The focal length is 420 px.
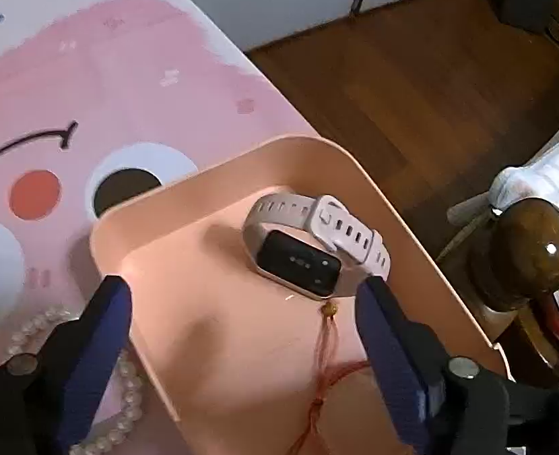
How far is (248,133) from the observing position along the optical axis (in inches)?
9.94

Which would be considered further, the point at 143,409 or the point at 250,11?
the point at 250,11

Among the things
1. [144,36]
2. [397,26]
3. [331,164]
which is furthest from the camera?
[397,26]

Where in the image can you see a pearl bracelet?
(112, 403)

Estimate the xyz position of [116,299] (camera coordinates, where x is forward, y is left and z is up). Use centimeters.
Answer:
(10.8, 4.5, -2.1)

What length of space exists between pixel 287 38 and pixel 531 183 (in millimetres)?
1015

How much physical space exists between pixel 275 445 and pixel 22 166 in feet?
0.695

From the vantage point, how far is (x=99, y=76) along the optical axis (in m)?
0.255

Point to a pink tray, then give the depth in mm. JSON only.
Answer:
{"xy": [167, 207], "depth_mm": 190}

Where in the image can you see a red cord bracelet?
(327,403)

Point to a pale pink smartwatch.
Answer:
(311, 244)

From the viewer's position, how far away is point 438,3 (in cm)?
154.0

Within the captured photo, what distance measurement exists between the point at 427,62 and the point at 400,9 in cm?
30.6

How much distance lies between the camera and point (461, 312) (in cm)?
17.3

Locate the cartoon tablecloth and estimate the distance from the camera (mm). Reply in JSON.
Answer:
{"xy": [25, 85], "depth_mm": 242}

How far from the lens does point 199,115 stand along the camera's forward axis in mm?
253

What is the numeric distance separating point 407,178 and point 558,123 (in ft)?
2.818

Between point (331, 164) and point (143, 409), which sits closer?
point (143, 409)

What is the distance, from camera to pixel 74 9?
0.927 feet

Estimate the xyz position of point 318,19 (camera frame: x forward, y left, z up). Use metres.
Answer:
(1.258, -0.144, 0.685)

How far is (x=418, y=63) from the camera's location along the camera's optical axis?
1.325 m

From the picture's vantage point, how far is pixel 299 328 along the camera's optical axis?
0.204 m
